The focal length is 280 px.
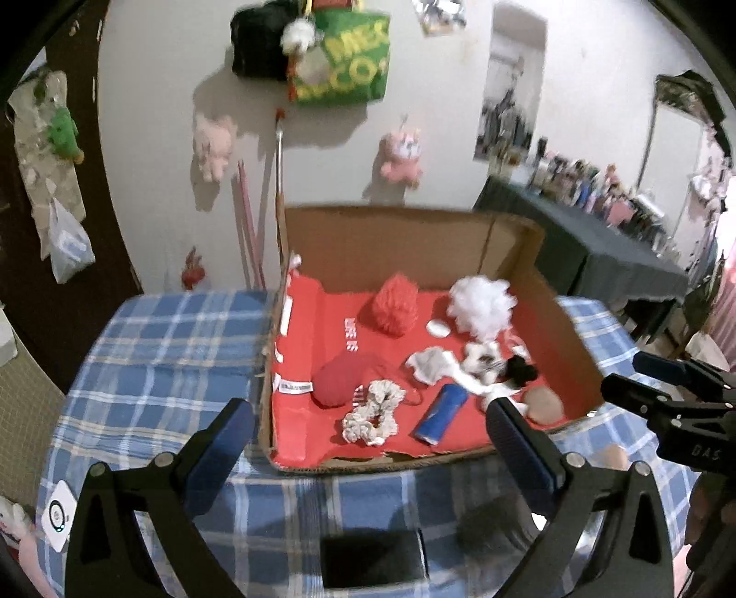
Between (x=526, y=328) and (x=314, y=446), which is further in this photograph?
(x=526, y=328)

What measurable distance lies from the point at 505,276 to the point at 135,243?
5.364 ft

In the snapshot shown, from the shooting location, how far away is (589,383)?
255 millimetres

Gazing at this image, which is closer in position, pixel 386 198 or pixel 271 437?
pixel 271 437

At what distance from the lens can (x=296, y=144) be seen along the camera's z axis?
0.940 m

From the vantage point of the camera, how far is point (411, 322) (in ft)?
1.116

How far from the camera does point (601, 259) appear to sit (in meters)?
0.622

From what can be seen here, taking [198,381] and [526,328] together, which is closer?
[198,381]

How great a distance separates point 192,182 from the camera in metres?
0.956

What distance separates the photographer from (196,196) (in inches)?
39.52

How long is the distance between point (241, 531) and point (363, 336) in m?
0.265

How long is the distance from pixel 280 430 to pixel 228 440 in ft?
0.524

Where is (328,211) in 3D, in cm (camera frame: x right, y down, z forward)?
(-5.0, -13.3, 32.7)

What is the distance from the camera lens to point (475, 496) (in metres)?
0.215

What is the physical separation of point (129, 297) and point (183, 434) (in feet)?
4.757

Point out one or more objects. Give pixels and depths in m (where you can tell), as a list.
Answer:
- cream scrunchie [373,414]: 0.264 m
- blue roll [439,416]: 0.259 m
- blue plaid cloth [138,368]: 0.280 m
- white bath pouf [481,306]: 0.342 m
- cardboard box [562,319]: 0.312 m
- red mesh ball [396,304]

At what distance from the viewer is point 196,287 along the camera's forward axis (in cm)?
123.8

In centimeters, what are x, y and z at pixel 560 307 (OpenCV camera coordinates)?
(25.7, -1.7, 31.4)
